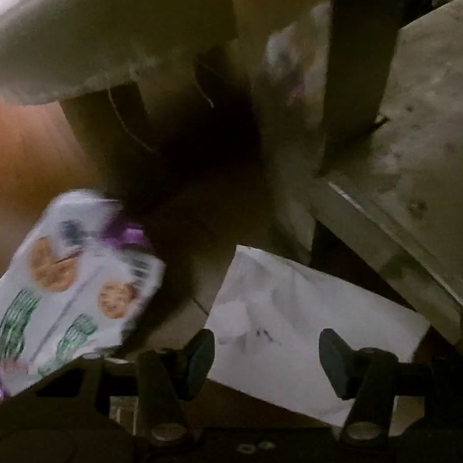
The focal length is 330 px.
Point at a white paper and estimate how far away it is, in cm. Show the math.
Position in the image: (273, 306)
Edge pixels: (283, 407), (336, 277)
Apparent size = √((336 − 283)² + (407 − 277)²) = 140 px
Real size ≈ 8.0 cm
Distance = focal length × real size ÷ apparent size = 330 × 8.0 ÷ 140 = 18.9 cm
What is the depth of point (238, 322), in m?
0.185
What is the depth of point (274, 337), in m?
0.180
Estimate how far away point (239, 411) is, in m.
0.179
